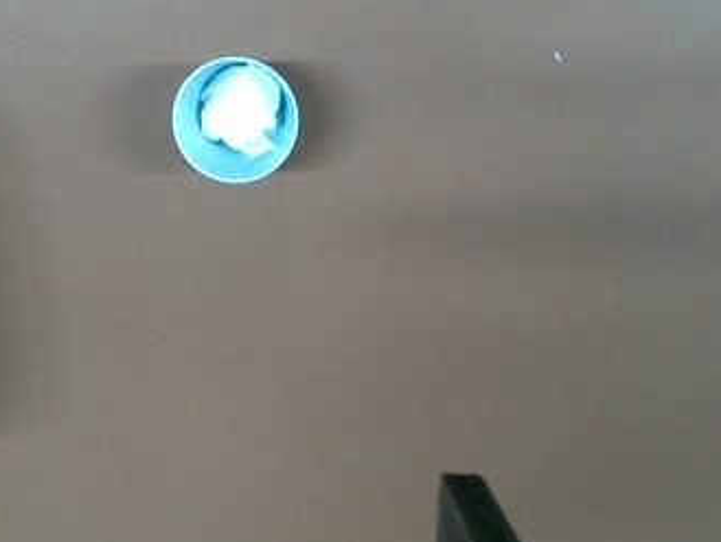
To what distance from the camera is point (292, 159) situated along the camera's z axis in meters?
0.597

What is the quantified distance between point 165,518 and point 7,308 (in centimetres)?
21.0

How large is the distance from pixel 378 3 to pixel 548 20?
0.115 metres

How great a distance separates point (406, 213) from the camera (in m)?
0.616

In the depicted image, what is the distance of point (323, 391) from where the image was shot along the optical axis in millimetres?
654

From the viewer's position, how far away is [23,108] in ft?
1.871

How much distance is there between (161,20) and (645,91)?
335 millimetres

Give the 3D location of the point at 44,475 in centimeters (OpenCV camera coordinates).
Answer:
(-25.0, 16.2, 66.1)

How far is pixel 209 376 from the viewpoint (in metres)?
0.644

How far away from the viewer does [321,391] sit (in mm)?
654

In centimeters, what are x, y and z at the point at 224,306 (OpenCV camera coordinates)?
(-10.1, 2.6, 62.8)

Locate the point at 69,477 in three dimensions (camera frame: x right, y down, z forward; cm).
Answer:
(-23.1, 16.4, 66.3)

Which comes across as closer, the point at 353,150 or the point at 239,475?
the point at 353,150

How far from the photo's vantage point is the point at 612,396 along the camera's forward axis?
2.198ft

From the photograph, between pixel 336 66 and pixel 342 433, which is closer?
pixel 336 66

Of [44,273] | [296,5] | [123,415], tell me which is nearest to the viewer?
[296,5]

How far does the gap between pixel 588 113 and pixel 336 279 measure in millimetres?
210

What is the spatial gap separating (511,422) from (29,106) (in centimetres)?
42.6

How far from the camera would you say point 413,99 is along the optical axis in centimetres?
59.1

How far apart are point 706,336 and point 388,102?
290 millimetres

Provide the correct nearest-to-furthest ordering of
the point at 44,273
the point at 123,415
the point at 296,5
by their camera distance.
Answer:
the point at 296,5 < the point at 44,273 < the point at 123,415

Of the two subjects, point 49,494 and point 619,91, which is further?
point 49,494

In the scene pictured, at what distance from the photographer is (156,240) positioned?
608mm
